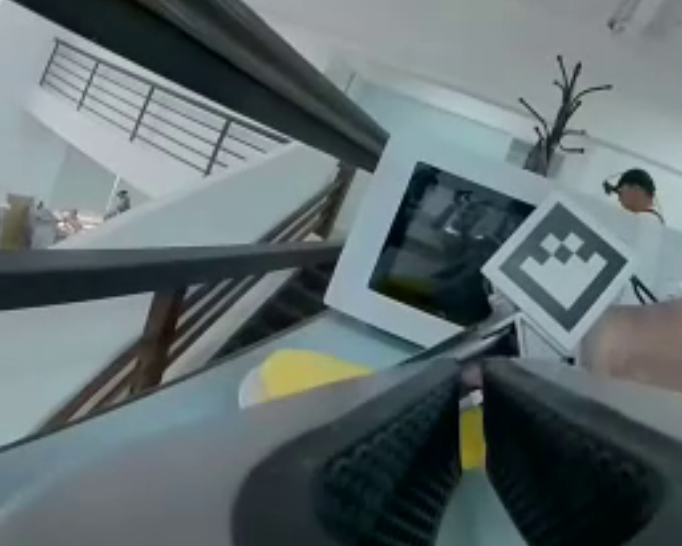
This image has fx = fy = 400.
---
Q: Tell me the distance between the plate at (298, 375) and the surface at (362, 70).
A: 5.57 m
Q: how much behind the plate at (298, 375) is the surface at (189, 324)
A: 2.62 m
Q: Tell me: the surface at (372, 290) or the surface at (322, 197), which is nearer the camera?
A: the surface at (372, 290)
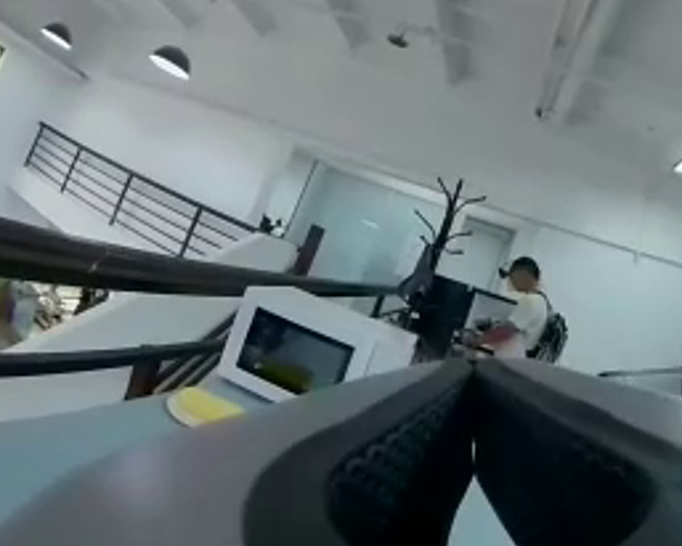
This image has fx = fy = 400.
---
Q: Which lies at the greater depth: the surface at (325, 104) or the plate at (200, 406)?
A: the surface at (325, 104)
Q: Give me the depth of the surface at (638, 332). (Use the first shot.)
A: 0.19 m
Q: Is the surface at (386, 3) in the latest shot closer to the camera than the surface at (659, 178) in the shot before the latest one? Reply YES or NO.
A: NO
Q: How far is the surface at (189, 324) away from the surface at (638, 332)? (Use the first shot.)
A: 3.02 m
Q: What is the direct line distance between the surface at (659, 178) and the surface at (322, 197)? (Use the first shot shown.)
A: 3.48 m
